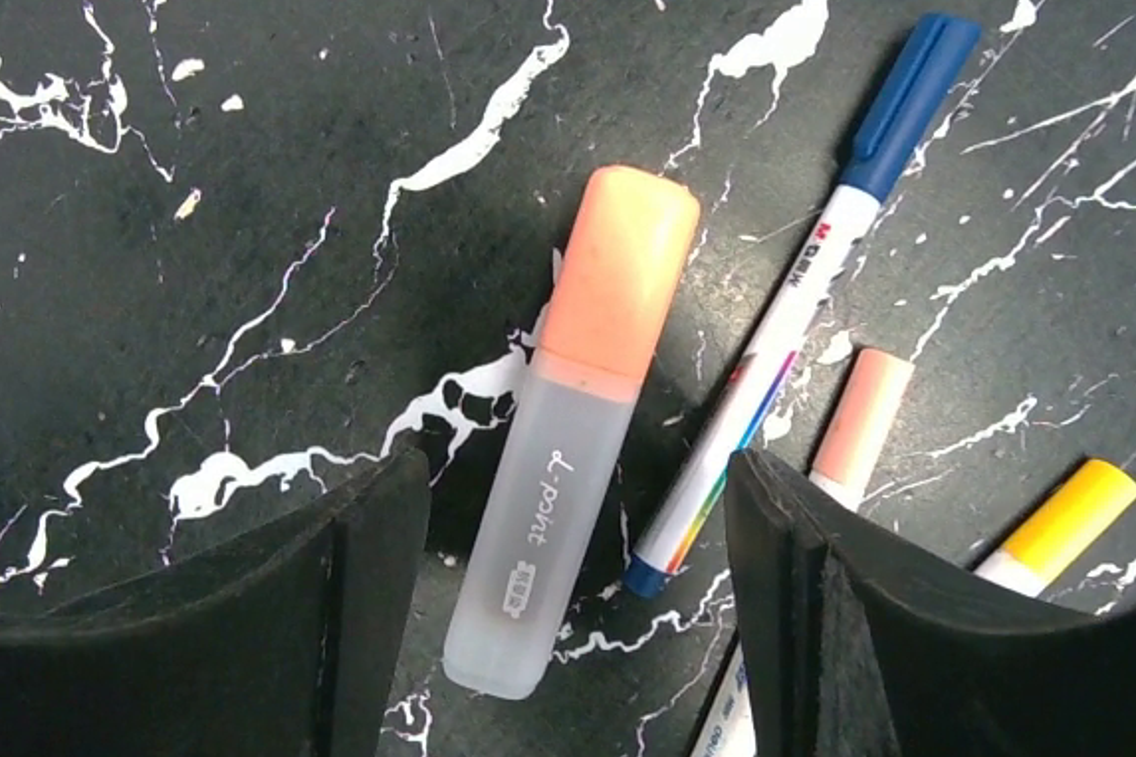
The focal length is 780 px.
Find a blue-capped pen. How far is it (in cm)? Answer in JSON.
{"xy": [940, 44], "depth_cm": 15.7}
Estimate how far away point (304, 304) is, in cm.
17.3
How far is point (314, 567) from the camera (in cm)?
8.8
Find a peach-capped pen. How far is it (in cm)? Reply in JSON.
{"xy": [637, 218], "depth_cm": 15.4}
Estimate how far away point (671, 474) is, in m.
0.18
